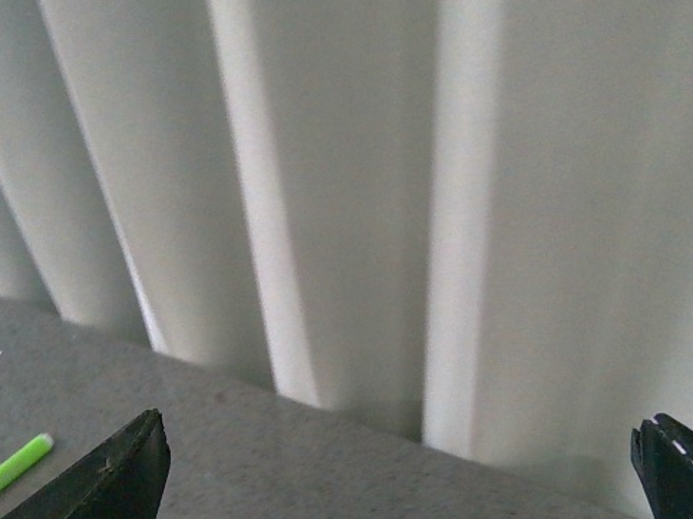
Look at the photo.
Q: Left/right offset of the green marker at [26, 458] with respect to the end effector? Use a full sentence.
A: The left-right offset of the green marker at [26, 458] with respect to the end effector is 262 mm to the left.
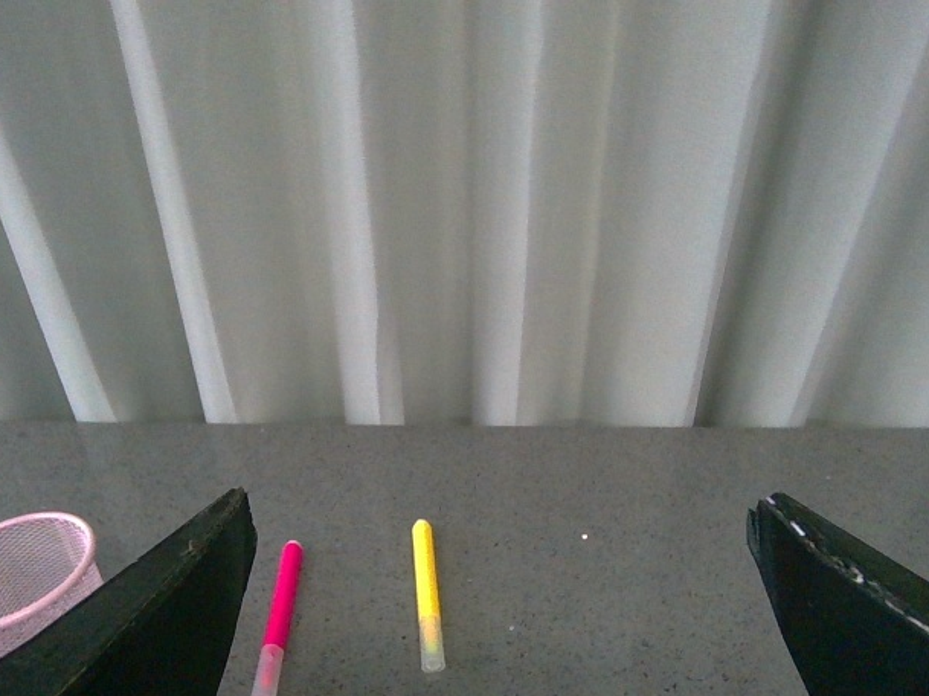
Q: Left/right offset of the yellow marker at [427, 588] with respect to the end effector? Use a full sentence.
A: The left-right offset of the yellow marker at [427, 588] with respect to the end effector is 20 mm to the left.
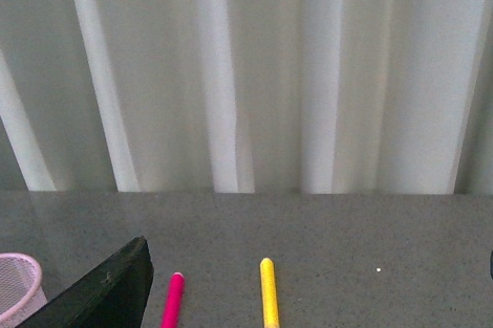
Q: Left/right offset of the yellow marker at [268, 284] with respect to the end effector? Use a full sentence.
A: The left-right offset of the yellow marker at [268, 284] with respect to the end effector is 24 mm to the left.
